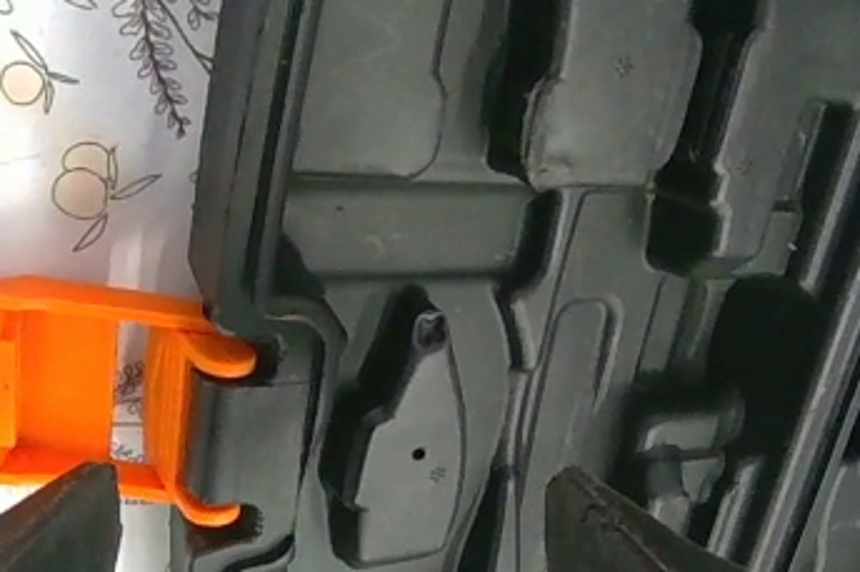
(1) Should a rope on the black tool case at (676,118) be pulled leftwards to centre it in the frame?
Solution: yes
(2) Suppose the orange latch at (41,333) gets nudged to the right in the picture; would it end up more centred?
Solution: yes
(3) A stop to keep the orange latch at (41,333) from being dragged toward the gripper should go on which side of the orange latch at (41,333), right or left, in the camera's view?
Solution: right
